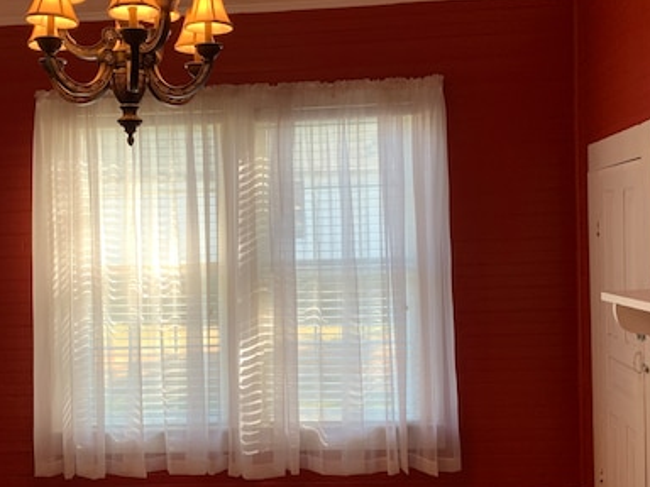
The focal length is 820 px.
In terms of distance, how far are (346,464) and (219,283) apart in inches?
47.5

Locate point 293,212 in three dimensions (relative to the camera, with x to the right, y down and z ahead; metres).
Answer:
(-0.17, -0.17, 4.48)

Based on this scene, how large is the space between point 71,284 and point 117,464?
103 cm

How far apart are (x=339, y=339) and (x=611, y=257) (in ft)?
4.74

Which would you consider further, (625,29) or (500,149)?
(500,149)

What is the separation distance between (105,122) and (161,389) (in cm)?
152

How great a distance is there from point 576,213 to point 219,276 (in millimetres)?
1976

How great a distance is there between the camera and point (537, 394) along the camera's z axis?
4.57 m

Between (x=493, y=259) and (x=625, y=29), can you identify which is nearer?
(x=625, y=29)

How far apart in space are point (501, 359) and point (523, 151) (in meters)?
1.15

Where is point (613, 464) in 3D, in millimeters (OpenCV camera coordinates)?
(1408, 1081, 4076)

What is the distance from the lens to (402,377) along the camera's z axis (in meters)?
4.41

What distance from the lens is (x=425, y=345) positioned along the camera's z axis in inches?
174

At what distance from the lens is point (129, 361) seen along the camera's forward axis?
14.6ft

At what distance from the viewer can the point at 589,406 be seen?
4436 millimetres

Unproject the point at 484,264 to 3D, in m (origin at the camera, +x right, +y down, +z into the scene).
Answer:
(0.88, 0.12, 4.58)

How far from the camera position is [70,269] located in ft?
14.7

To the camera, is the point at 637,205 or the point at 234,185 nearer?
the point at 637,205

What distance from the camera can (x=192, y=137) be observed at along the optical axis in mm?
4479

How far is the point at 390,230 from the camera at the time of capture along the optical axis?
444 cm

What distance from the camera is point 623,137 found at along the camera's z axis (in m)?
3.80
